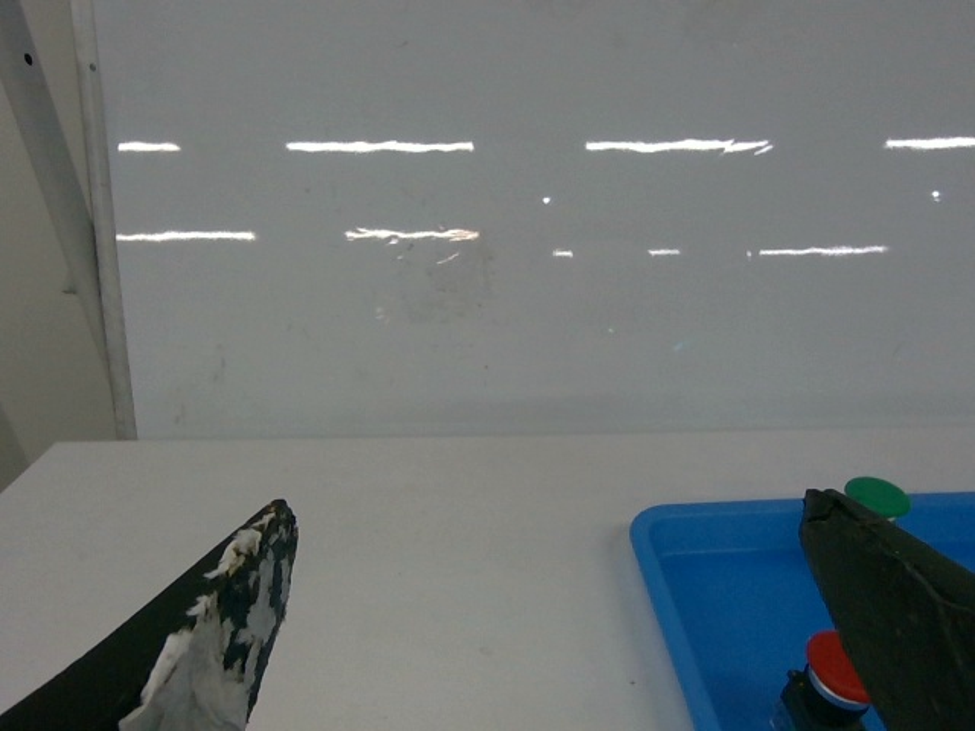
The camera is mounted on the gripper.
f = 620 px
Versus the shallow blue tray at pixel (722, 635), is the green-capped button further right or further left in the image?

Right

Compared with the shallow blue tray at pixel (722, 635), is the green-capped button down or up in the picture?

Up

